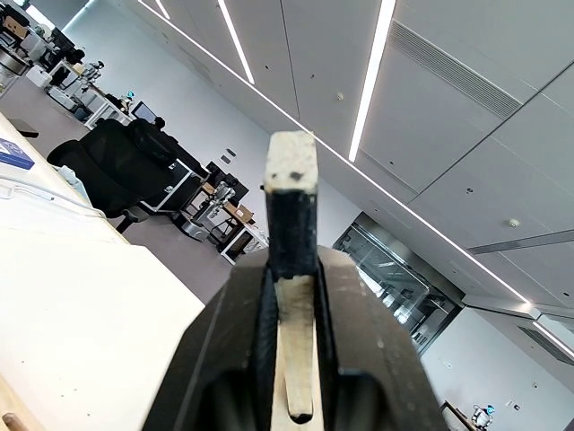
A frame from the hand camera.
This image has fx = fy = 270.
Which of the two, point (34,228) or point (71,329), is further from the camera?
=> Point (34,228)
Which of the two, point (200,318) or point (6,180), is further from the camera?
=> Point (6,180)
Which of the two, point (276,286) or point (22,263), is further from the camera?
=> Point (22,263)
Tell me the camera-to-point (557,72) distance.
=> 159.5 centimeters
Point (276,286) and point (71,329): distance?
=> 41.2 centimeters
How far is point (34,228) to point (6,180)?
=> 15.6 centimeters
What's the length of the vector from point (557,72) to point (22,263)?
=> 252.9 centimeters
